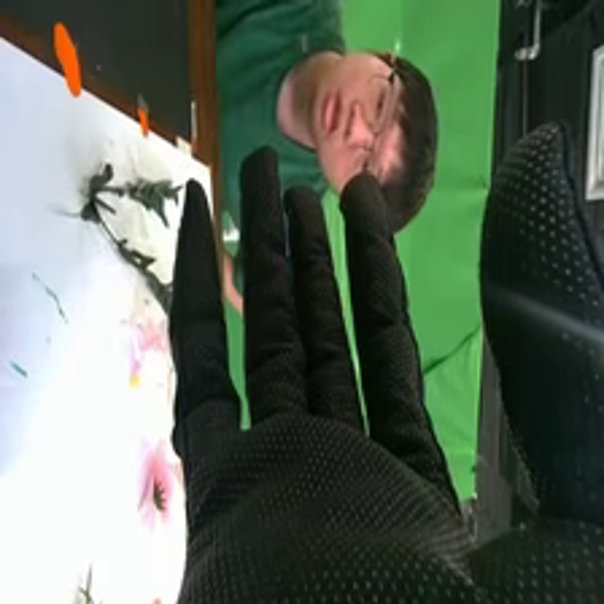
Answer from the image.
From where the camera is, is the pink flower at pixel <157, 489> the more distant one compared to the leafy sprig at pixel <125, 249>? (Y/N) Y.
